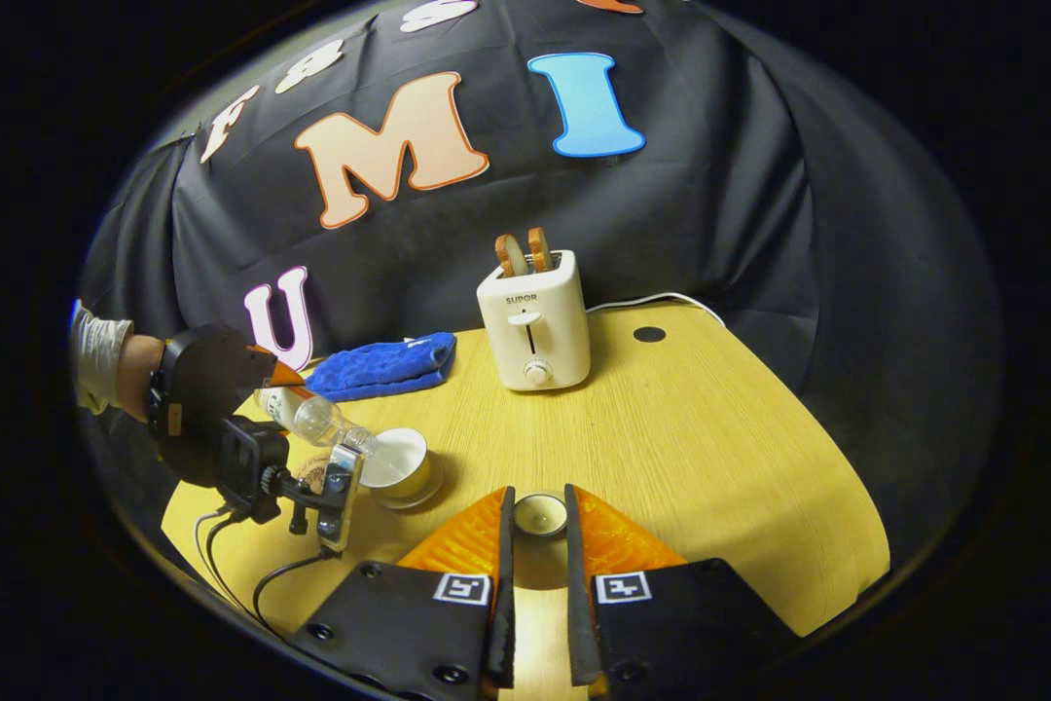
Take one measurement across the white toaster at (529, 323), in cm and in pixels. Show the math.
Physical size ≈ 12.5 cm
Edges: (487, 332), (585, 313)
Size in the image = √((585 - 487)² + (332 - 313)²) = 100 px
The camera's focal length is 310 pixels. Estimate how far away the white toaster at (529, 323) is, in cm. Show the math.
Distance from the camera = focal length × physical size / size in the image = 310 × 12.5 / 100 = 38.8 cm
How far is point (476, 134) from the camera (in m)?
0.43
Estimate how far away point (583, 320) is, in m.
0.39
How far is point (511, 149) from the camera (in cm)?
45.6
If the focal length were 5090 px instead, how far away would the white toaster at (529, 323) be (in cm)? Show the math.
Distance from the camera = focal length × physical size / size in the image = 5090 × 12.5 / 100 = 636.2 cm
